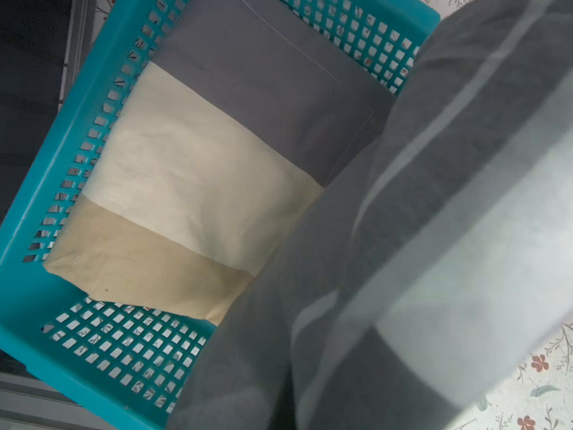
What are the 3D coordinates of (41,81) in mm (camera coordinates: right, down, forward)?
(-270, -140, 362)

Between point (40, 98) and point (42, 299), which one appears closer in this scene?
point (42, 299)

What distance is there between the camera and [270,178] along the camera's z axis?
0.875 ft

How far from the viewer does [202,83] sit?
0.26m

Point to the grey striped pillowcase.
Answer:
(469,210)

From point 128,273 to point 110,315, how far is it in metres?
0.06

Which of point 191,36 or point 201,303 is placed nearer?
point 191,36

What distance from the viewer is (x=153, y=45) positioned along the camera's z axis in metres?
0.26

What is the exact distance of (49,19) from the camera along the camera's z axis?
0.35 metres

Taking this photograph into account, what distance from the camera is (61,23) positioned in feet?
1.22

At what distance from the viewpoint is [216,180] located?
0.27 m

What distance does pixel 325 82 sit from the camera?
259 mm

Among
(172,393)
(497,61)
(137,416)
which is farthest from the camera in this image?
(172,393)

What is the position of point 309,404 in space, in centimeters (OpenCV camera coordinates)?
(0.5, 3.5, 6.3)

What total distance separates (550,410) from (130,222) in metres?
0.45

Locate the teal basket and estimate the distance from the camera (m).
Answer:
[16,305], 0.275 m

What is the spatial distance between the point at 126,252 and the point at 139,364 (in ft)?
0.31

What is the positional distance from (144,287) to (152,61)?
17.6 centimetres

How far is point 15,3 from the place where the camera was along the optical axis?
0.32 meters
